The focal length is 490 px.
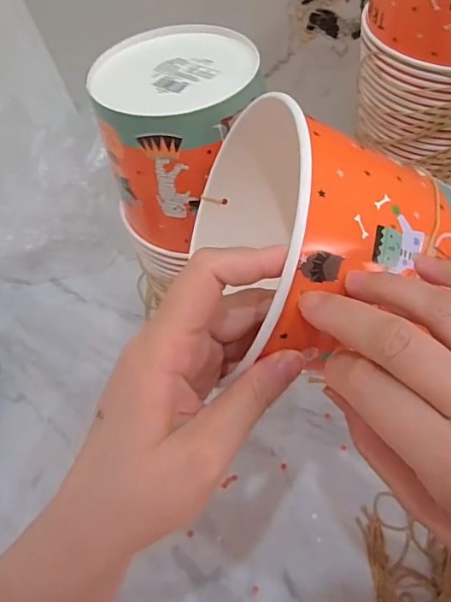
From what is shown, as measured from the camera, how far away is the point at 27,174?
1.911 feet

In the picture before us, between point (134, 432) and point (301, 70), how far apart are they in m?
0.52

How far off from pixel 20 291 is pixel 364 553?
1.498 feet

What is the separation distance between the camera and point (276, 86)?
1.979ft

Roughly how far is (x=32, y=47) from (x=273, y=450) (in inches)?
22.17

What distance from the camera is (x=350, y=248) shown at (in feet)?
0.72

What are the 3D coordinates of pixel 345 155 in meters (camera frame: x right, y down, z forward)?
(0.061, -0.074, 0.228)

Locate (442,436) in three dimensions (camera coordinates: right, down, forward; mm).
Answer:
(77, 45, 168)

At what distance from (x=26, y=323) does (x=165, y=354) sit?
1.426 ft

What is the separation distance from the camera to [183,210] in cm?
39.5

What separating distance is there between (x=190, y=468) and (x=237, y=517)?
0.27 meters

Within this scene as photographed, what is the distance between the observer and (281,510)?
45.3cm

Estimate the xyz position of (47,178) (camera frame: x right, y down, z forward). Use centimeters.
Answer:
(-18.4, -14.0, 55.7)

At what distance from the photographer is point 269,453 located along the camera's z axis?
0.48m

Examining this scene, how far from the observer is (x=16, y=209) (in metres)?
0.60

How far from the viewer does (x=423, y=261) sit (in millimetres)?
209

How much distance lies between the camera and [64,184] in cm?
55.2

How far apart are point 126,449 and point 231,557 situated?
28.1 centimetres
